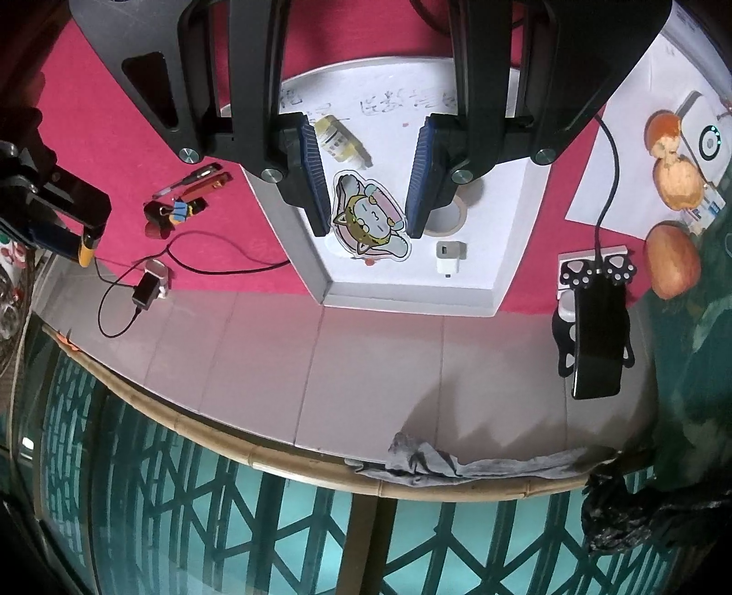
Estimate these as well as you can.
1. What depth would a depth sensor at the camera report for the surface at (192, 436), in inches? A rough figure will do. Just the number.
16
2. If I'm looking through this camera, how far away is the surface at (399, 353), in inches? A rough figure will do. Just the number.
16
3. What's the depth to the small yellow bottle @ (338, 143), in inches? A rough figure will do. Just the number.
8
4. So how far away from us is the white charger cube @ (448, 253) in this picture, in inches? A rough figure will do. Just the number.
12
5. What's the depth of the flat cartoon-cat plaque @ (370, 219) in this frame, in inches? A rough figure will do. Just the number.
4
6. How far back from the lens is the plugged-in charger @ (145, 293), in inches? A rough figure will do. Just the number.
17
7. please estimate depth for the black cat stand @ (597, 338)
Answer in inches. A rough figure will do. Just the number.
10
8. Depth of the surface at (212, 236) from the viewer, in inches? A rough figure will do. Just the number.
15
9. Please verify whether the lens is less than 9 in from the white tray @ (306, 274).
No
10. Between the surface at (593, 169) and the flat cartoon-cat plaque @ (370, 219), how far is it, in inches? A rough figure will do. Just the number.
9
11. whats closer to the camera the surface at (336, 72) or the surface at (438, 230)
surface at (336, 72)
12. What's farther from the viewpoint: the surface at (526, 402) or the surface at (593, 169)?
surface at (526, 402)
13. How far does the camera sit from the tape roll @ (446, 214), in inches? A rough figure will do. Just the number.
9
